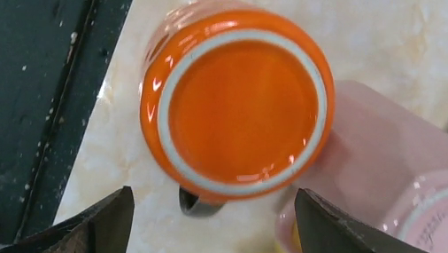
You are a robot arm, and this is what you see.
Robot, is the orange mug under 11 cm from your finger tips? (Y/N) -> Y.
